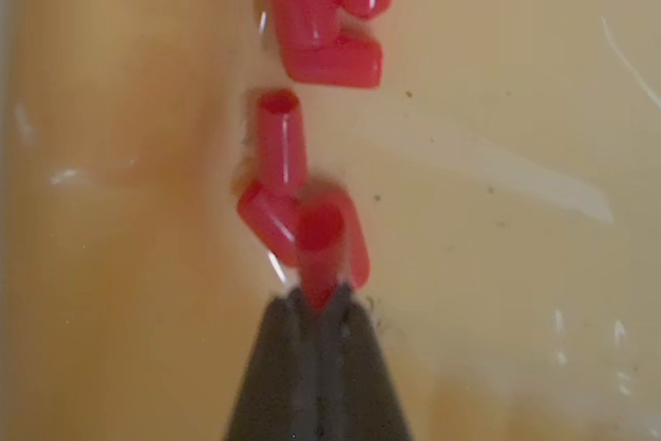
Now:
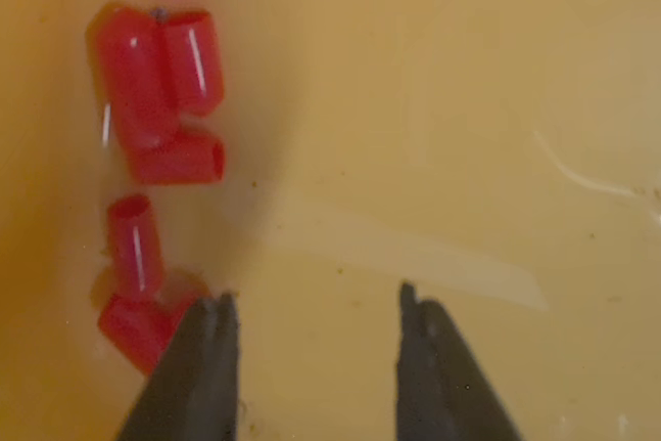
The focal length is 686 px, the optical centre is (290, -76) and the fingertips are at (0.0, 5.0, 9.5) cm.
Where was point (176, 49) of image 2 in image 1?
out of view
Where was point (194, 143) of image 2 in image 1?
[355, 47]
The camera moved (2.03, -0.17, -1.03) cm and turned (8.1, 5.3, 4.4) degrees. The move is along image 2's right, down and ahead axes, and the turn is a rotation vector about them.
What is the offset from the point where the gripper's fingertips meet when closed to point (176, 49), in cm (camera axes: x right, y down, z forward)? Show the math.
Match in image 1: out of view, so can't triangulate
Depth: about 12.3 cm
Right of the camera: about -2.1 cm
Down from the camera: about 2.1 cm
From the fingertips = (right, down, depth) - fingertips = (-2.1, 2.1, 12.3) - (0.0, 5.0, 9.5) = (-2.1, -2.9, 2.8) cm
Would the fingertips close on that exact spot? no
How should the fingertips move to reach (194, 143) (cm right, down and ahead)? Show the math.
Match in image 1: (355, 47)
Lens distortion: small
Without the rotation = (355, 47) rotated by (-8.1, -5.3, -4.4) degrees = (306, 146)
Disparity in x = 306 - 194 = 112 px
Pixels from centre = 306 - 290 = 16 px
Depth = (focal length * move right - pixels from centre * move ahead) / disparity = (686 * 2.03 - 16 * (-1.03)) / 112 = (1392.58 - (-16.48)) / 112 = 1409.06 / 112 = 12.6 cm
Right of the camera: about -1.8 cm
Down from the camera: about 3.8 cm
From the fingertips = (right, down, depth) - fingertips = (-1.8, 3.8, 12.6) - (0.0, 5.0, 9.5) = (-1.8, -1.2, 3.1) cm
Would the fingertips close on that exact spot? no
